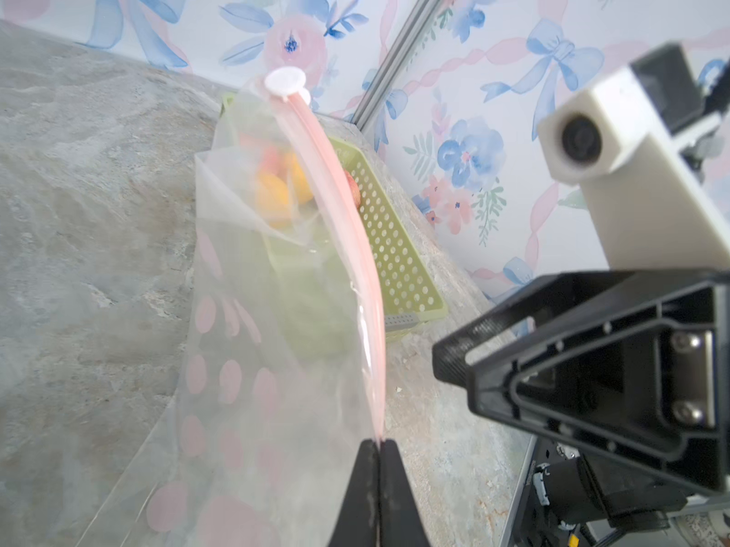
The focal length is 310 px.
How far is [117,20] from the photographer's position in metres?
0.42

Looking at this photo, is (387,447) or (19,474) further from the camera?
(19,474)

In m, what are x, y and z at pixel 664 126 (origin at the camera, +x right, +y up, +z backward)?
(0.111, 0.051, -0.108)

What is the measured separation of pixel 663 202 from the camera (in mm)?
114

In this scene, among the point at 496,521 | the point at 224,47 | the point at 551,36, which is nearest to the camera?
the point at 496,521

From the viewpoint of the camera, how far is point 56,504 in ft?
0.58

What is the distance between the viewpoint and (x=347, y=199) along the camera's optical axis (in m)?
0.11

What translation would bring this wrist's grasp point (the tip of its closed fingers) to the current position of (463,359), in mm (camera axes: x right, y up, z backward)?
(38, 17, -36)

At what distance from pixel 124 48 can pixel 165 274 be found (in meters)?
0.36

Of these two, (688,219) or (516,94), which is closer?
(688,219)

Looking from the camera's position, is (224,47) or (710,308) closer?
(710,308)

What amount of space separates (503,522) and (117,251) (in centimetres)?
47.2

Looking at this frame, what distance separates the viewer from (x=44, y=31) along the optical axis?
390mm

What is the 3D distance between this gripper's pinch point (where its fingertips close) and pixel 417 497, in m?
0.26

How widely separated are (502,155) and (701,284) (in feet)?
2.04

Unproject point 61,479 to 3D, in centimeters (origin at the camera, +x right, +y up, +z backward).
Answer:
(-17.4, -11.1, -18.4)

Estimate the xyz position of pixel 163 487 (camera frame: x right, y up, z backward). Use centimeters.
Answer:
(-13.1, -13.1, -20.5)

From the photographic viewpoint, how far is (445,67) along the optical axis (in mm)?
675

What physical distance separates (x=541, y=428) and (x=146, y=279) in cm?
30.7

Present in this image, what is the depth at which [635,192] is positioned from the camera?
0.12m

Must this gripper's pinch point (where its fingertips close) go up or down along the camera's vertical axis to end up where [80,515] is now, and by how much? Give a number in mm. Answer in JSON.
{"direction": "down", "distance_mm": 77}

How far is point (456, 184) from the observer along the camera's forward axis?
702 millimetres

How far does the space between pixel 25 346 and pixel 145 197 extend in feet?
0.53

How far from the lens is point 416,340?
43.4 cm

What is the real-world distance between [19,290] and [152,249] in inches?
3.47

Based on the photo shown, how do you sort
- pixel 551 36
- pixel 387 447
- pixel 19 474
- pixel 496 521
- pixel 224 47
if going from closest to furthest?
pixel 387 447
pixel 19 474
pixel 496 521
pixel 224 47
pixel 551 36

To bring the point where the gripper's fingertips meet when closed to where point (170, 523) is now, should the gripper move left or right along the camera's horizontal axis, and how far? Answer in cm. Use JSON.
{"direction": "left", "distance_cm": 12.7}
